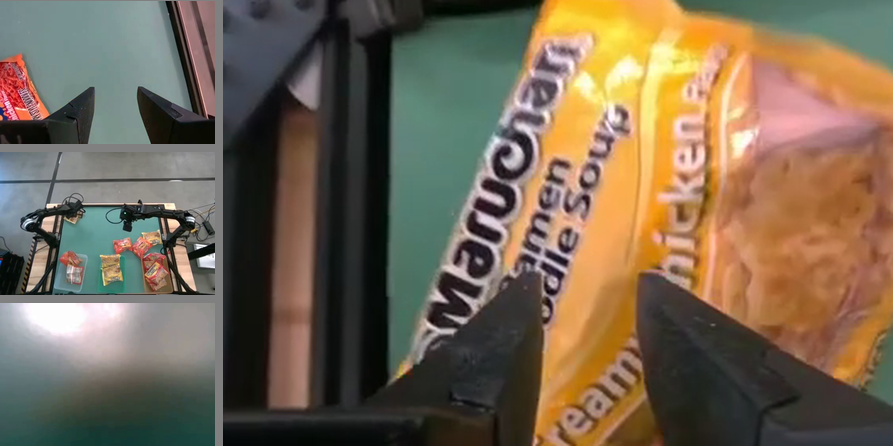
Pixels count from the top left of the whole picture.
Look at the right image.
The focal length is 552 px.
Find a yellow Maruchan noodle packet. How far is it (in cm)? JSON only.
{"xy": [722, 145], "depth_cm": 12.0}
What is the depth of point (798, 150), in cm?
11.7
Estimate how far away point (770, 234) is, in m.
0.118
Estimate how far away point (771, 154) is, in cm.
11.7
